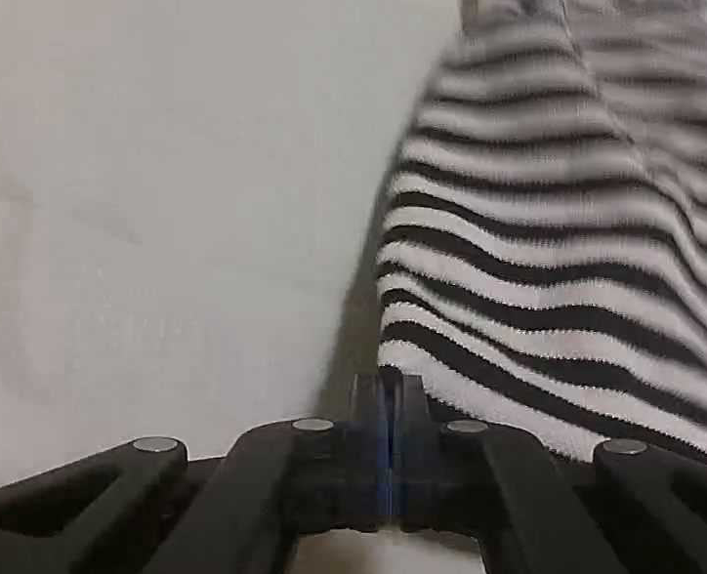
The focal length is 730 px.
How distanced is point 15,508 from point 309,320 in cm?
11.9

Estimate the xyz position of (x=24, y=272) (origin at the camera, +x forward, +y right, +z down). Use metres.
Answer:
(0.173, -0.084, -0.002)

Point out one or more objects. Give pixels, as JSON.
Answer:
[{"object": "striped garment", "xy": [702, 246]}]

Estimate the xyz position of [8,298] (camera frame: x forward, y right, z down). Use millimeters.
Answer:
(169, -87, 4)

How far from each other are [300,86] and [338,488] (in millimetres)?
146

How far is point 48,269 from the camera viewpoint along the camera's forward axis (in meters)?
0.175

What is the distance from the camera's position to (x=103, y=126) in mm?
192

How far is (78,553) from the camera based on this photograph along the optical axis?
0.069 metres

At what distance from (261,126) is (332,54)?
1.48 inches

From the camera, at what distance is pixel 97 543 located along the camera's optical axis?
0.072 m

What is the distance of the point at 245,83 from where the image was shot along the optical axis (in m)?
0.210

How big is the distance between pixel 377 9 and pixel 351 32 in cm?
1.6

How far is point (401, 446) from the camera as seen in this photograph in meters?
0.113

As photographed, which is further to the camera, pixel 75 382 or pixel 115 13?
pixel 115 13

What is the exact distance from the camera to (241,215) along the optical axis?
0.645ft

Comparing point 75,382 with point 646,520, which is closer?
point 646,520

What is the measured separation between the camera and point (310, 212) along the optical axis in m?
0.203

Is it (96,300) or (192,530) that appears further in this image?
(96,300)
